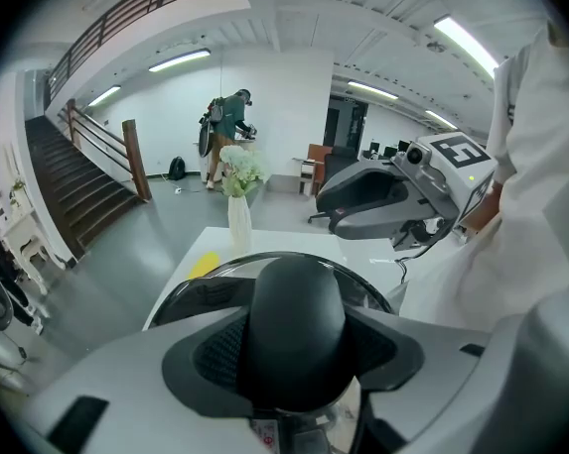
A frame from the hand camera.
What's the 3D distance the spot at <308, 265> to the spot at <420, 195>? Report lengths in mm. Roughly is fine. 137
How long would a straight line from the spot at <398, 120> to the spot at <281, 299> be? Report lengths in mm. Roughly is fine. 6410
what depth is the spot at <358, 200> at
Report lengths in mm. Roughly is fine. 160
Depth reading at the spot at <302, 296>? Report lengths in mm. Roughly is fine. 94
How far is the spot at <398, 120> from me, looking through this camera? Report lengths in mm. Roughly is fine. 3673
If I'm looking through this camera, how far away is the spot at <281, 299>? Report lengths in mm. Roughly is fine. 94
